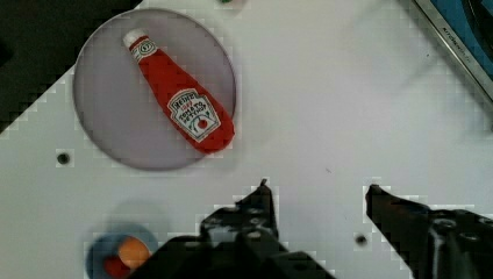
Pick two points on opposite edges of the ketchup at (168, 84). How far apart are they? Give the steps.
Actual size ≈ 20.8 cm
Edge pixels: (124, 36), (225, 146)
Size in pixels = √((225 - 124)² + (146 - 36)²) = 149 px
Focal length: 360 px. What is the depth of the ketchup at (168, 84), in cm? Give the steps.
Depth = focal length × actual size / size in pixels = 360 × 20.8 / 149 = 50.3 cm
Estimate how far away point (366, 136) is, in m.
0.538
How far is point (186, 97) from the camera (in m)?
0.469
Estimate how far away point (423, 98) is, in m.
0.539
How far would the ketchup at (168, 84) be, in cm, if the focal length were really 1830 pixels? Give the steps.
Depth = focal length × actual size / size in pixels = 1830 × 20.8 / 149 = 255.5 cm
